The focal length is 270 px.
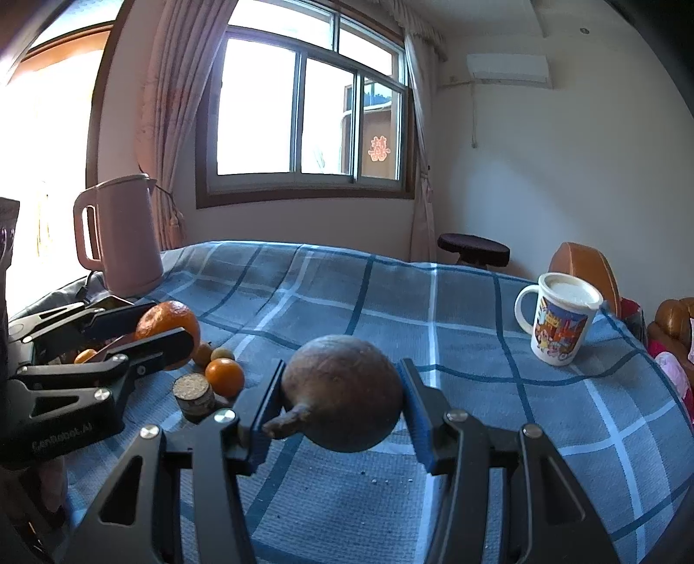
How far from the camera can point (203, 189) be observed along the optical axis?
1.050 meters

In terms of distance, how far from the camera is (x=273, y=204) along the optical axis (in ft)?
4.425

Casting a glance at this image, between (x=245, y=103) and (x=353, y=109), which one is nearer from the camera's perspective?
(x=245, y=103)

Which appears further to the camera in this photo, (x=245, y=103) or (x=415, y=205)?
(x=415, y=205)

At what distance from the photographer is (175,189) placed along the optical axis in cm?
94.8

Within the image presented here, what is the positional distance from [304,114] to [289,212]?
2.113ft

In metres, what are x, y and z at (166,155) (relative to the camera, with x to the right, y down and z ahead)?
(-0.695, -0.571, 0.791)

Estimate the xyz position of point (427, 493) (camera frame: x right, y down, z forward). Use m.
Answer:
(0.057, 0.125, 0.128)

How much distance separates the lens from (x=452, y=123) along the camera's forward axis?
1.980 meters

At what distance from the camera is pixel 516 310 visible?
1.013ft

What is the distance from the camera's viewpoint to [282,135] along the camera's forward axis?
133.2 centimetres

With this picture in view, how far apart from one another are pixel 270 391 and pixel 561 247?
66.38 inches

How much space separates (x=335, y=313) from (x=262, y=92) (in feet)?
4.791

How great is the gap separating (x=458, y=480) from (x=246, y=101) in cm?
159.8

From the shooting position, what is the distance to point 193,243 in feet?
3.626

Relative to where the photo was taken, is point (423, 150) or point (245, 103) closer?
point (245, 103)

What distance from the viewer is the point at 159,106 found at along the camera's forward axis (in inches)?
26.19

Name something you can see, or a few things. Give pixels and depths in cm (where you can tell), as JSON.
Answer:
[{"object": "window", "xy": [304, 104]}, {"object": "cartoon mug", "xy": [560, 319], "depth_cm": 22.5}, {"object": "pink kettle", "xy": [119, 237], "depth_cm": 35.2}, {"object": "round biscuit", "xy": [194, 396], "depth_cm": 17.2}, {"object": "brown round fruit", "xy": [345, 393], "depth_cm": 8.3}]
